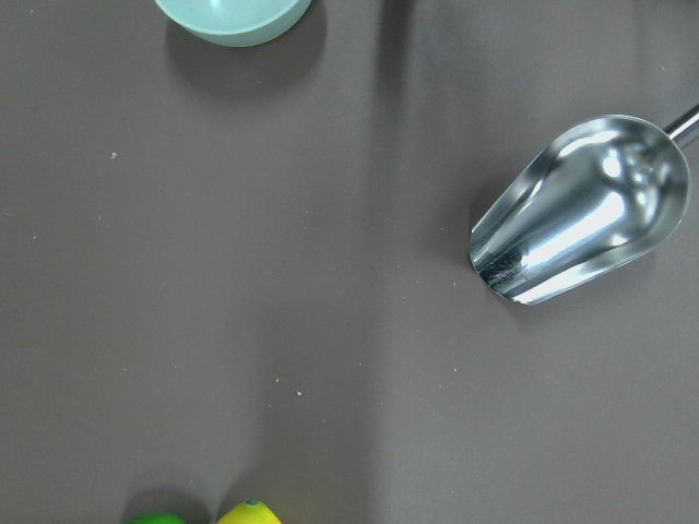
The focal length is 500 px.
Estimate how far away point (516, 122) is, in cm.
38.4
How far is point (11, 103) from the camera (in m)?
0.436
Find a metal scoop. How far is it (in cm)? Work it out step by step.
Location: (603, 195)
Edges: (560, 135), (624, 263)
Size in the image = √((624 - 560)² + (263 - 135)²) = 143 px
Physical size ≈ 9.7 cm
Distance from the camera = focal length × physical size / size in the image = 500 × 9.7 / 143 = 33.9 cm
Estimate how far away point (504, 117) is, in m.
0.386
